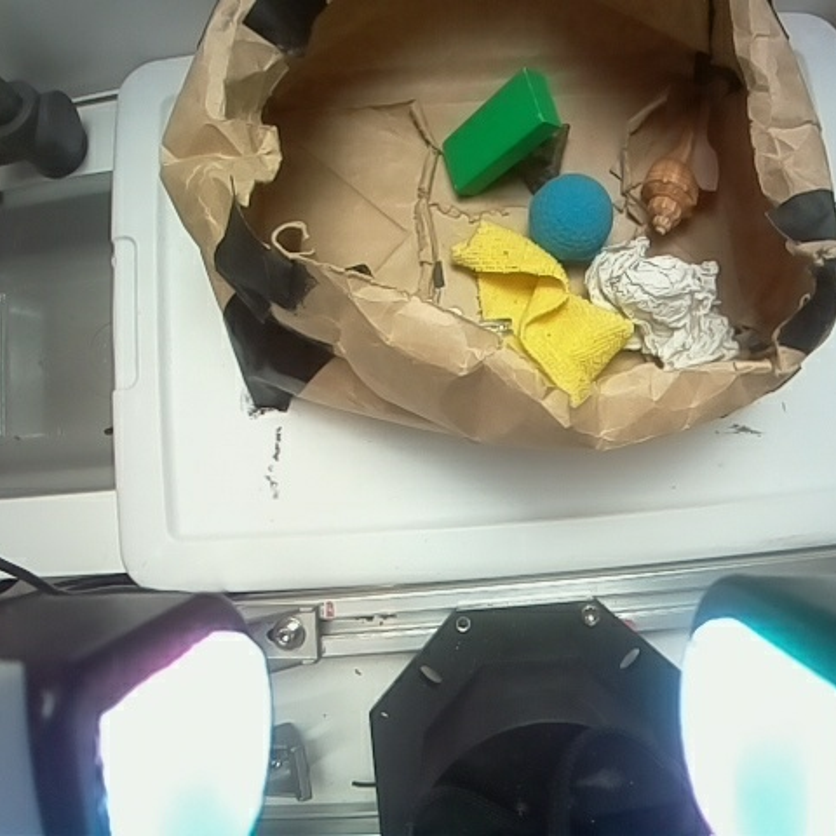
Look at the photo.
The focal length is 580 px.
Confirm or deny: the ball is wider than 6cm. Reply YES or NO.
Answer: NO
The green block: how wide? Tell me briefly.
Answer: Close to 3.5cm.
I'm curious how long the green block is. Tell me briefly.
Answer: 6.4cm, roughly.
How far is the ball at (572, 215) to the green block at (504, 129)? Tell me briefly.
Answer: Approximately 5.4cm.
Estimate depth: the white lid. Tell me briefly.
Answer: About 28.6cm from the camera.
